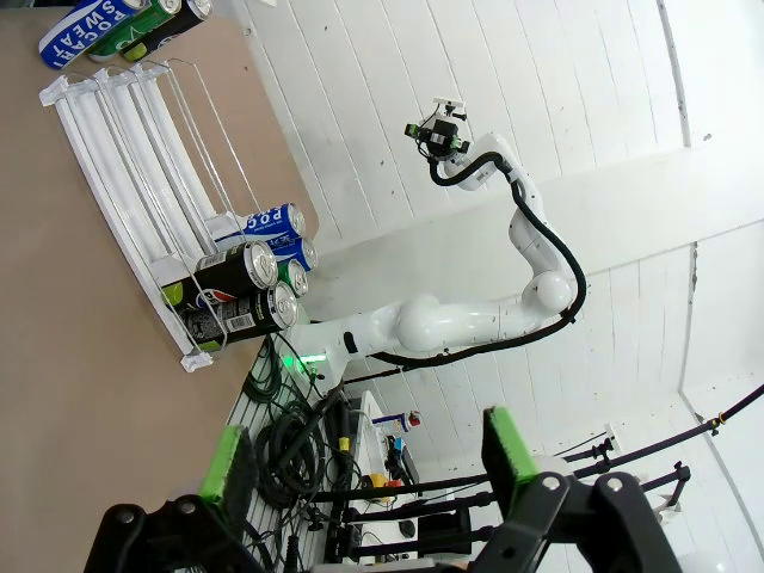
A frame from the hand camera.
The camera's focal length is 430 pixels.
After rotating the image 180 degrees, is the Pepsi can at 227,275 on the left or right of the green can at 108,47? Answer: Left.
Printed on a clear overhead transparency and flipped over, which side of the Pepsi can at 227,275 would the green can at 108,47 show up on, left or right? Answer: Right.
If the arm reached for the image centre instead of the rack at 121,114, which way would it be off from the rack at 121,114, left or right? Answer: Right.
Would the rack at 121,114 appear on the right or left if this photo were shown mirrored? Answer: Right.
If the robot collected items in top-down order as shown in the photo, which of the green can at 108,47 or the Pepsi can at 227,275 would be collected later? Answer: The Pepsi can.
